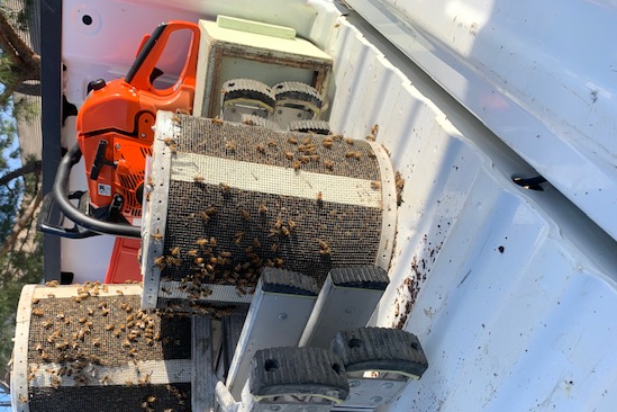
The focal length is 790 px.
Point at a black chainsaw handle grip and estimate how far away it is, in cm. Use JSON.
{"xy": [79, 214], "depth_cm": 124.6}
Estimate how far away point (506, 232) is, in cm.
82.2
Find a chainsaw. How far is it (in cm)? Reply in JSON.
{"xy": [119, 143], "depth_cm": 133.6}
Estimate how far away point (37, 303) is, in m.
1.15
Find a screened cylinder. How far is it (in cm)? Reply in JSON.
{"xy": [259, 209], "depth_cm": 99.6}
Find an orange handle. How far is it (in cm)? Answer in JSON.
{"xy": [155, 53], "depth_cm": 136.4}
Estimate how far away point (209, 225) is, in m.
0.99
